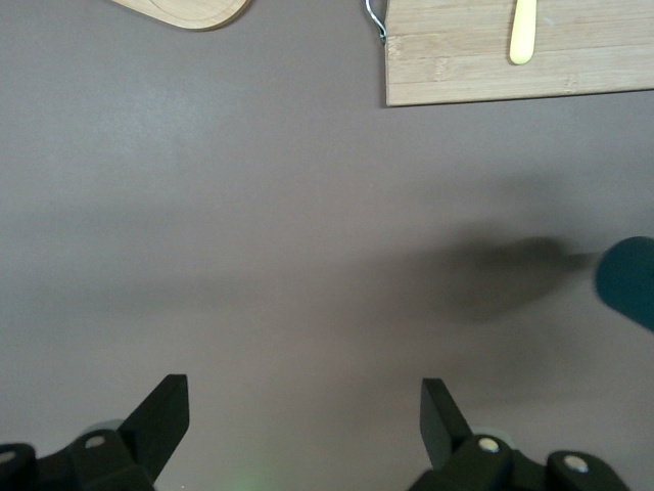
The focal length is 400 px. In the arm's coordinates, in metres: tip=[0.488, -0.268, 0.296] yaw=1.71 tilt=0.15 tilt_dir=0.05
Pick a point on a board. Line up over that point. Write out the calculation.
Board: pixel (446, 45)
Going straight down, the gripper lands at: (324, 242)
Gap right in the picture ≈ 0.125 m
Gap up in the picture ≈ 0.202 m
Picture right, in the arm's axes = (cos(yaw), sin(yaw)) = (cos(1.71), sin(1.71)) = (-0.139, 0.990)
Picture up, in the arm's axes = (-sin(yaw), cos(yaw)) = (-0.990, -0.139)
Move = gap right * picture right + gap up * picture up = 0.125 * (-0.139, 0.990) + 0.202 * (-0.990, -0.139) = (-0.217, 0.096) m
Target = tip + move = (0.488, -0.268) + (-0.217, 0.096) = (0.271, -0.172) m
Length of the move = sqrt((-0.217)^2 + 0.096^2) = 0.237 m
Lined up before moving (within 0.02 m)? 0.237 >= 0.02, so no
